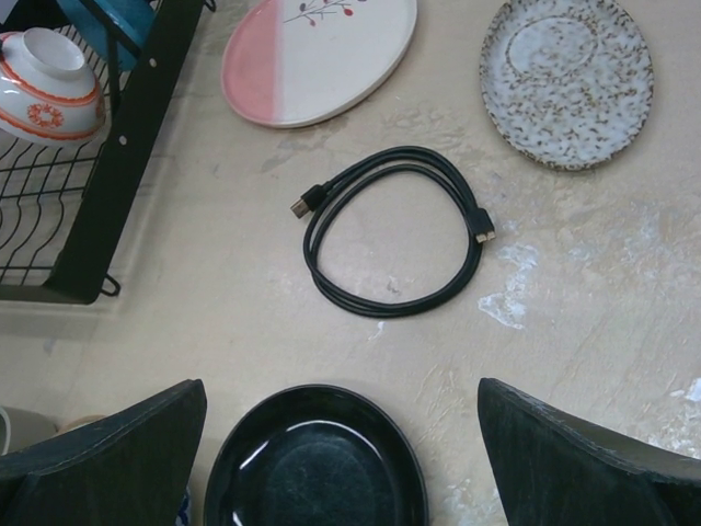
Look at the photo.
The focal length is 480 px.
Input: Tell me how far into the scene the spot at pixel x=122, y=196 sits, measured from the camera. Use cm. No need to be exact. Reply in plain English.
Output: The z-distance from the camera to the spot at pixel x=122, y=196 is 44 centimetres.
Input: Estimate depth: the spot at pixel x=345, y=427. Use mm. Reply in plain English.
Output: The range from the camera to the spot at pixel x=345, y=427 is 313 millimetres.
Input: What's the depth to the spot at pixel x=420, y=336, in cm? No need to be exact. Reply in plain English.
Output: The spot at pixel x=420, y=336 sits 33 centimetres from the camera.
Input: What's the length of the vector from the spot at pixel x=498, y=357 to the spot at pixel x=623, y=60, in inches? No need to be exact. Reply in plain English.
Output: Straight-line distance, the spot at pixel x=498, y=357 to the spot at pixel x=623, y=60: 9 inches.
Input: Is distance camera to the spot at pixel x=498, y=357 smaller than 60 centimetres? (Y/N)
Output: Y
